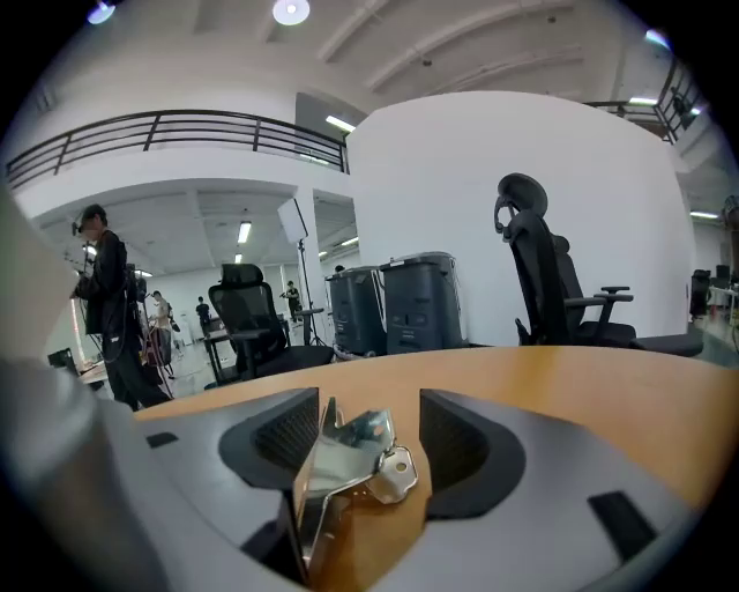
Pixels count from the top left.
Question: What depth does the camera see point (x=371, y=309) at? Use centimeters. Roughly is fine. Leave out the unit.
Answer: 194

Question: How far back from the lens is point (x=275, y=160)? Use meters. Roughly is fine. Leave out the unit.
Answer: 1.82

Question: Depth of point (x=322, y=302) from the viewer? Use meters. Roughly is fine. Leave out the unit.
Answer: 2.46

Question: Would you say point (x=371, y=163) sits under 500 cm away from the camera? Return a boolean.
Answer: true

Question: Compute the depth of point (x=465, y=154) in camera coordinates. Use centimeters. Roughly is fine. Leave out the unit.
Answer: 138

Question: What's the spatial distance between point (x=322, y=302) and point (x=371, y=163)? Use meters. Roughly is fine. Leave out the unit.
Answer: 2.24

